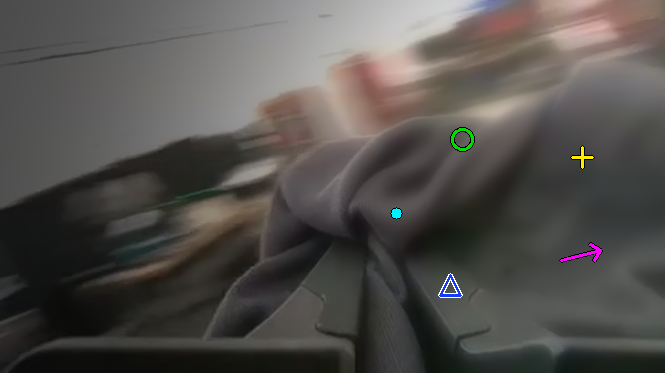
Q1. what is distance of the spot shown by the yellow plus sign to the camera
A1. About 10.5 cm.

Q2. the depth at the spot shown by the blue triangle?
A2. About 7.5 cm.

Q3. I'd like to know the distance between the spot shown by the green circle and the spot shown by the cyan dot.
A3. About 2.7 cm.

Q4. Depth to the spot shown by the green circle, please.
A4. About 10.3 cm.

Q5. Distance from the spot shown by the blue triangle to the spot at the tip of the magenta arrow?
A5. About 5.5 cm.

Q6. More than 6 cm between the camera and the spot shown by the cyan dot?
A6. Yes.

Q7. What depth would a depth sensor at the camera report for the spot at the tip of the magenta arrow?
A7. About 10.5 cm.

